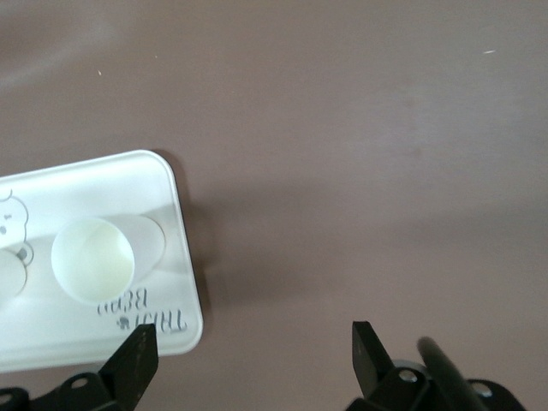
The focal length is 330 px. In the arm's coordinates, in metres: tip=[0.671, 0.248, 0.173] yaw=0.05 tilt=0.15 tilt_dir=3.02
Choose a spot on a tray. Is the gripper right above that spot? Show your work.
Tray: at (86, 188)
Where the gripper would land: (289, 248)
Gap right in the picture ≈ -0.222 m
Gap up in the picture ≈ 0.065 m
Picture right, in the arm's axes = (cos(yaw), sin(yaw)) = (cos(0.05), sin(0.05)) = (0.999, 0.050)
Picture up, in the arm's axes = (-sin(yaw), cos(yaw)) = (-0.050, 0.999)
Move = gap right * picture right + gap up * picture up = -0.222 * (0.999, 0.050) + 0.065 * (-0.050, 0.999) = (-0.225, 0.054) m
Goal = tip + move = (0.671, 0.248) + (-0.225, 0.054) = (0.446, 0.302) m
Distance to move = sqrt((-0.225)^2 + 0.054^2) = 0.231 m
Lined up (within 0.02 m)? 0.231 >= 0.02, so no
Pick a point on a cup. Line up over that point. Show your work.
Cup: at (92, 259)
Where the gripper would land: (289, 248)
Gap right in the picture ≈ -0.190 m
Gap up in the picture ≈ -0.004 m
Picture right, in the arm's axes = (cos(yaw), sin(yaw)) = (cos(0.05), sin(0.05)) = (0.999, 0.050)
Picture up, in the arm's axes = (-sin(yaw), cos(yaw)) = (-0.050, 0.999)
Move = gap right * picture right + gap up * picture up = -0.190 * (0.999, 0.050) + (-0.004) * (-0.050, 0.999) = (-0.190, -0.013) m
Goal = tip + move = (0.671, 0.248) + (-0.190, -0.013) = (0.481, 0.235) m
Distance to move = sqrt((-0.190)^2 + (-0.013)^2) = 0.190 m
Lined up to begin with (within 0.02 m)? 0.190 >= 0.02, so no
